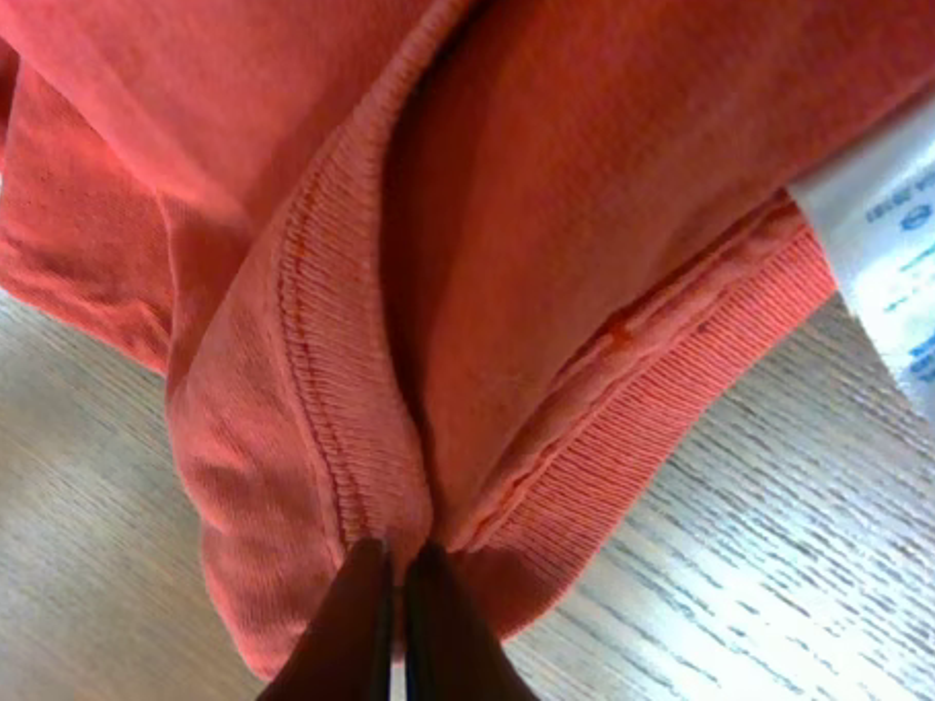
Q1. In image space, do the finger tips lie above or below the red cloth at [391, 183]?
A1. Below.

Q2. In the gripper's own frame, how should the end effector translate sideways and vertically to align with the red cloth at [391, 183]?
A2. 0.1 centimeters to the left, then 5.0 centimeters up.

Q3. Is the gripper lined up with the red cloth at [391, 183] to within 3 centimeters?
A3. No.

